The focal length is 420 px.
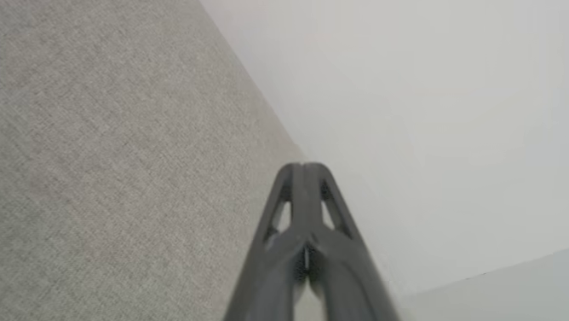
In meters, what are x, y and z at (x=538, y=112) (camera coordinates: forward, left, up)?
(0.607, -0.384, 0.072)

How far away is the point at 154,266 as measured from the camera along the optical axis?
22.8cm

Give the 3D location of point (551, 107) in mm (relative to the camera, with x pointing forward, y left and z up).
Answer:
(600, -400, 78)

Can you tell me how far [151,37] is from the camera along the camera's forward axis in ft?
0.966

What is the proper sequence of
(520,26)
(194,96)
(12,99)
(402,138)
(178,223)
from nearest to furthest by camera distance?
(12,99)
(178,223)
(194,96)
(520,26)
(402,138)

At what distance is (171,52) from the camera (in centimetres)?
31.0

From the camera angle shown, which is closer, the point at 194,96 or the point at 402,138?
the point at 194,96

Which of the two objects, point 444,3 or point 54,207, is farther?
point 444,3

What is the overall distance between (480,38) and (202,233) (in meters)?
0.483

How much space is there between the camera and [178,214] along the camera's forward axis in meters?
0.255

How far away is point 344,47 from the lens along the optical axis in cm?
59.8

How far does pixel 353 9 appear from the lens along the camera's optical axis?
56.1 centimetres

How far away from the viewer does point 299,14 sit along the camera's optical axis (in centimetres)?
57.8

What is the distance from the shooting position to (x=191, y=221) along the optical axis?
0.262 meters

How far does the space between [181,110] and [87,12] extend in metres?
0.085

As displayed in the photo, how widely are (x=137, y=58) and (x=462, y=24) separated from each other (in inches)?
17.85

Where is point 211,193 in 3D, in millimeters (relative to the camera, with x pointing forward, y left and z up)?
(286, 48, -21)

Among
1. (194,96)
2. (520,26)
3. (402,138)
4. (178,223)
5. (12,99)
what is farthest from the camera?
(402,138)

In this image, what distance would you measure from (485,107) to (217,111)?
46.1 cm

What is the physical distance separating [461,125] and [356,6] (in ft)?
0.830

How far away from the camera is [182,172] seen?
270mm

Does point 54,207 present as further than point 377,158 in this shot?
No

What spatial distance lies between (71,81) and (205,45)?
158 mm
